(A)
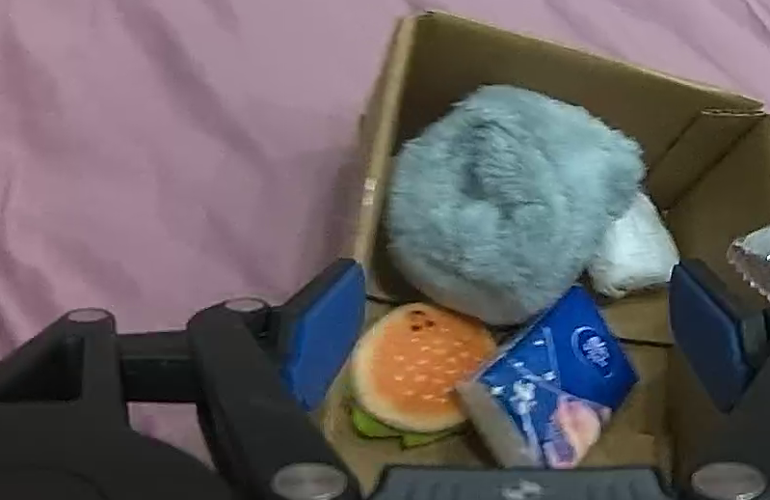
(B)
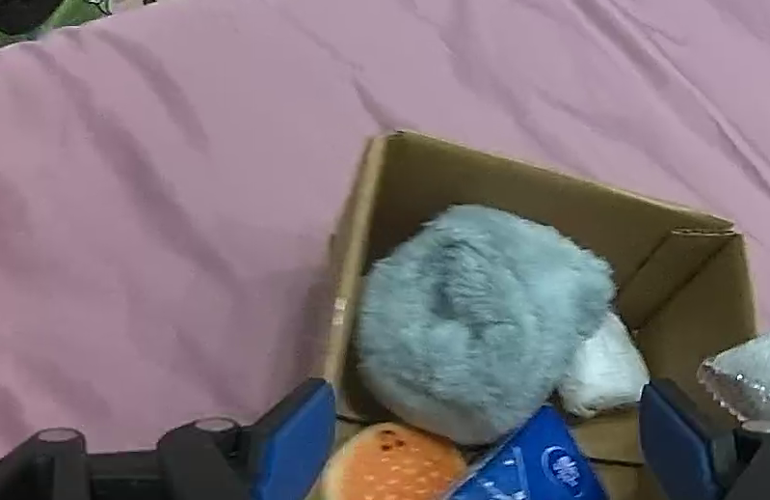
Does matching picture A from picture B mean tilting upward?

No

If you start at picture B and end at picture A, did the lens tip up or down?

Down

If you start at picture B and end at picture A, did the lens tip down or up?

Down

